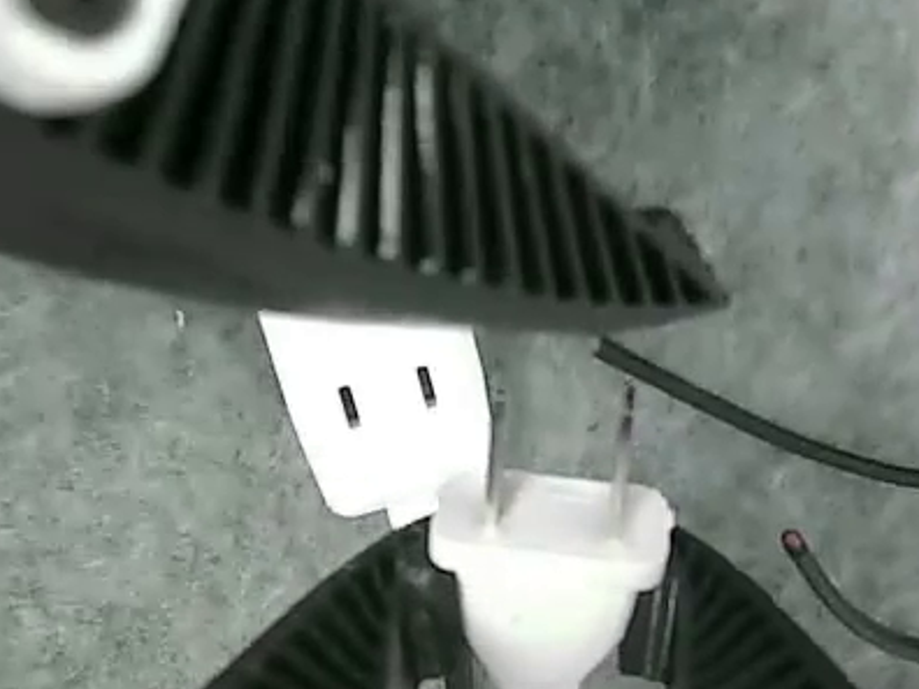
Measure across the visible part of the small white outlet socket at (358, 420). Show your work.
Physical size ≈ 3.0 cm
Endpoints: (287, 415), (489, 431)
Size in the image = √((489 − 287)² + (431 − 415)²) = 203 px
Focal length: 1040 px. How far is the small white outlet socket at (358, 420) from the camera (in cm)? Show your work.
Distance from the camera = focal length × physical size ÷ size in the image = 1040 × 3.0 ÷ 203 = 15.4 cm
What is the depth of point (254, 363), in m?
0.171
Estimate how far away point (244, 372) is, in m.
0.171
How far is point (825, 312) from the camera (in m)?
0.193
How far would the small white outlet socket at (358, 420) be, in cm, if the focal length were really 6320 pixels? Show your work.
Distance from the camera = focal length × physical size ÷ size in the image = 6320 × 3.0 ÷ 203 = 93.4 cm
